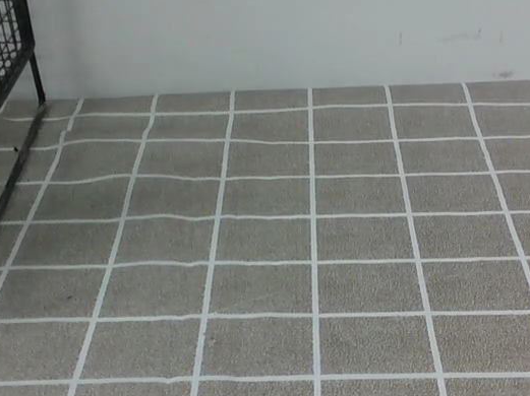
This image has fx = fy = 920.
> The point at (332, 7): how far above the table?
roughly 0.052 meters
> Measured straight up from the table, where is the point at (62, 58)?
roughly 0.025 meters
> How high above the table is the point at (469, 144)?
roughly 0.000 meters
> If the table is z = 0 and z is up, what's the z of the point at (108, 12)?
roughly 0.054 meters
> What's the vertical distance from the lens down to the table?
roughly 0.251 meters
